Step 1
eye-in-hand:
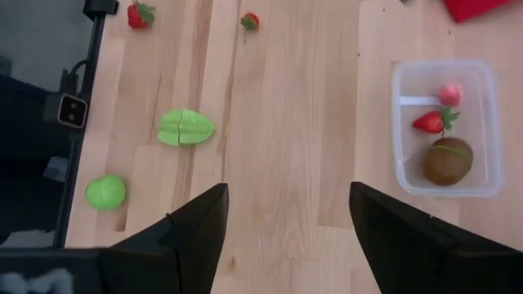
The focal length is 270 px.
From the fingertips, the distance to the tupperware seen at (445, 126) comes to 33.7 cm.
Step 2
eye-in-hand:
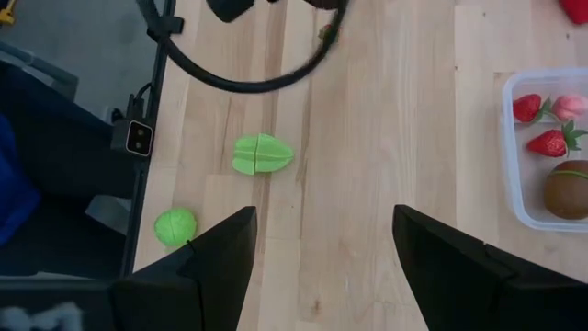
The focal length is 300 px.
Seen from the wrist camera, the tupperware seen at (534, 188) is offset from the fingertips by 27.3 cm to the right.
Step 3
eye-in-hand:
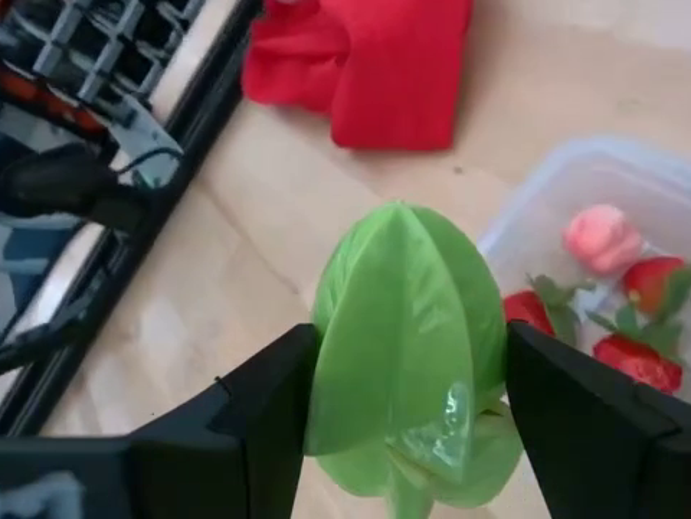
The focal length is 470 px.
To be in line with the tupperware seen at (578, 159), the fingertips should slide 10.2 cm to the right.
